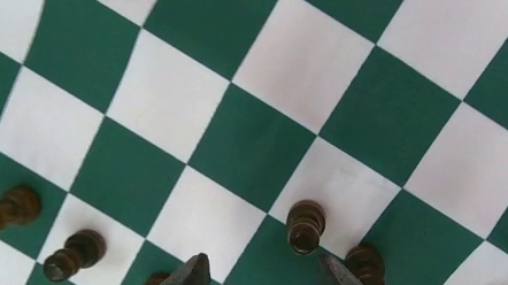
The dark brown pawn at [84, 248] is the destination. Which way should the board at [429, 79] be pushed: left or right? Return JSON.
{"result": "left"}
Ignoring left and right, is the dark brown pawn up or down from the board at [429, 79] in the picture? Return JSON.
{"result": "down"}
